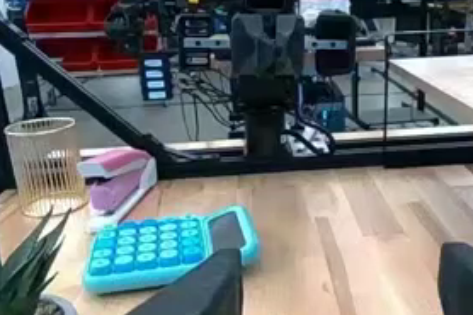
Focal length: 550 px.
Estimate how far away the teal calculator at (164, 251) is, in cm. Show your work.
Actual size ≈ 14.9 cm
Edges: (87, 262), (256, 238)
Size in pixels = √((256 - 87)² + (262 - 238)²) = 171 px
Depth = focal length × actual size / size in pixels = 550 × 14.9 / 171 = 47.9 cm
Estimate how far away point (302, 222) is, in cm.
59.5
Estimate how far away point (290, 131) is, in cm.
77.8
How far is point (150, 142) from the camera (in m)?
0.74
